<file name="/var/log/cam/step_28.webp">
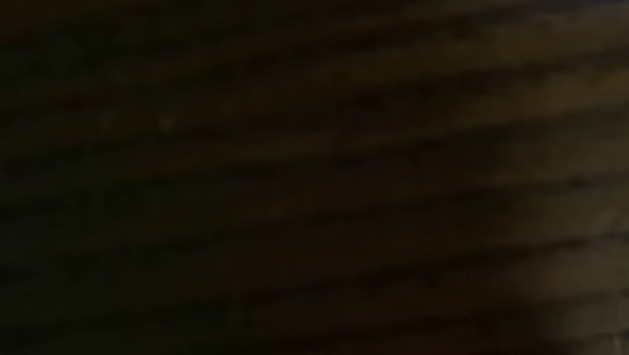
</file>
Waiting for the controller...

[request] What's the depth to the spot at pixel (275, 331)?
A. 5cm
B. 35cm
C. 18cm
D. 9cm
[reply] D
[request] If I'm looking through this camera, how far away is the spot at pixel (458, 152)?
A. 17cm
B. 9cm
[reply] B
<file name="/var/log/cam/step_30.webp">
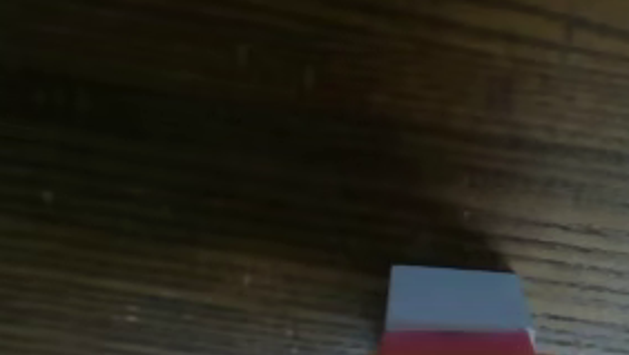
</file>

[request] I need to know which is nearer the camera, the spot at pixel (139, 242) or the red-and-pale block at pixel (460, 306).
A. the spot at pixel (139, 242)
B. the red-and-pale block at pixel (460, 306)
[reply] B
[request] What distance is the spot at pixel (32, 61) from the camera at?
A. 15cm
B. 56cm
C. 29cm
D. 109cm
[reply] A
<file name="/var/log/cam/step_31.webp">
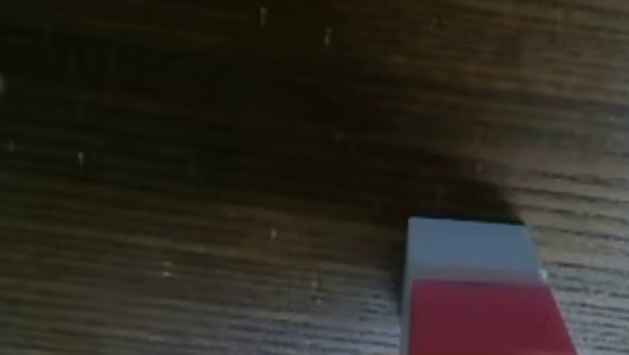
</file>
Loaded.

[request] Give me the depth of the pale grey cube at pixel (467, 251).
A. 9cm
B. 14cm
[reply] B
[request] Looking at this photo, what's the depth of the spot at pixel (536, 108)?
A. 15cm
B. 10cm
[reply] A
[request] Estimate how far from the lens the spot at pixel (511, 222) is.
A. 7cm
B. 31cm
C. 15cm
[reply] C
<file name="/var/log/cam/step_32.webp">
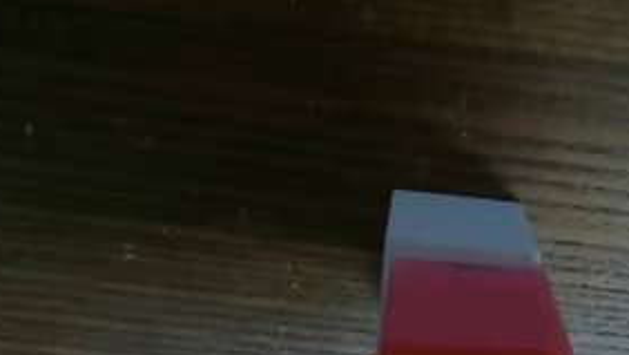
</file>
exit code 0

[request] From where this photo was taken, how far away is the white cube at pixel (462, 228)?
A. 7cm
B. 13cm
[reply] B
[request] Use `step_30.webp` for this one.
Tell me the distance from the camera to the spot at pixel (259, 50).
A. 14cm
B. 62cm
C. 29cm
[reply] A
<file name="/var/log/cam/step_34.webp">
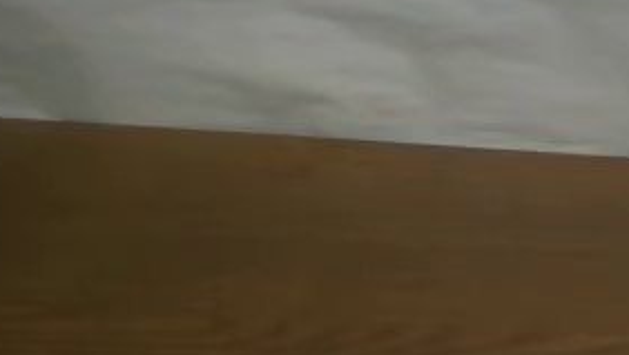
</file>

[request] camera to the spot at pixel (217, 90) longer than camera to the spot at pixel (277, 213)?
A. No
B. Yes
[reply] B
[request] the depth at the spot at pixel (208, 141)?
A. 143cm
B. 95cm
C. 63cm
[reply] C
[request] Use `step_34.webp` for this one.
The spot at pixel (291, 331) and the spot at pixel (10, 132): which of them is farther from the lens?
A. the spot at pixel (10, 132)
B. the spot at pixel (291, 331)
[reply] A
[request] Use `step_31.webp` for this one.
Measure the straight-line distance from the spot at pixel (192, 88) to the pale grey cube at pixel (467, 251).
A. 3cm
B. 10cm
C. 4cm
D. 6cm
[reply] D
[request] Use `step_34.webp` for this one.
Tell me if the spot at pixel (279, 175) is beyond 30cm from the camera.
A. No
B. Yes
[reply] B
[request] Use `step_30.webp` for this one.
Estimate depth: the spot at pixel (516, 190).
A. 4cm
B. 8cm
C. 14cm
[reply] C
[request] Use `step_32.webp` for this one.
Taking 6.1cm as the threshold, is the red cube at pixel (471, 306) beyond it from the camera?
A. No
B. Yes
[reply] B
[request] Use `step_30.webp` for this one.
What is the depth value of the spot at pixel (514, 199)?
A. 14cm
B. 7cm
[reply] A
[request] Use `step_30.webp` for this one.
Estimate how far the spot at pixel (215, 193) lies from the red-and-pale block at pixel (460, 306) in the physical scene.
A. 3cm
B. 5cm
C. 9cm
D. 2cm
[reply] B
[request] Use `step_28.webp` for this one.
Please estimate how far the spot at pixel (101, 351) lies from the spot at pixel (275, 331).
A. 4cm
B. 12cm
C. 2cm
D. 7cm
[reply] C
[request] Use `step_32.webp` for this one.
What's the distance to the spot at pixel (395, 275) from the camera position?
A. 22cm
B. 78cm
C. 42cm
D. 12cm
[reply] D
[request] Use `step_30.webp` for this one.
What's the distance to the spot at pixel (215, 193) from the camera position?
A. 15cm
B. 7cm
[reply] A
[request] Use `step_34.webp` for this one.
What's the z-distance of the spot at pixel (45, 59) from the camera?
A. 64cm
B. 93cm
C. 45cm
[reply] A
